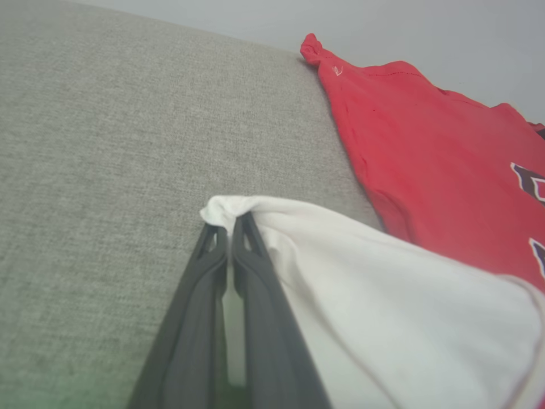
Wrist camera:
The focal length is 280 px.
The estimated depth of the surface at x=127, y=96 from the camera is 6.0 in.
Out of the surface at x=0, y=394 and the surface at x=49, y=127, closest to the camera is the surface at x=0, y=394.
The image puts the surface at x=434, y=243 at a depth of 5.5 in.
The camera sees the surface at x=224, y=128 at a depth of 6.2 in.
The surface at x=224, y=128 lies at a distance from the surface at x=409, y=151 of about 4.9 in.
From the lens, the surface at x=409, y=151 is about 7.6 in away.
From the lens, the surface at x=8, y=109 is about 4.7 in away.
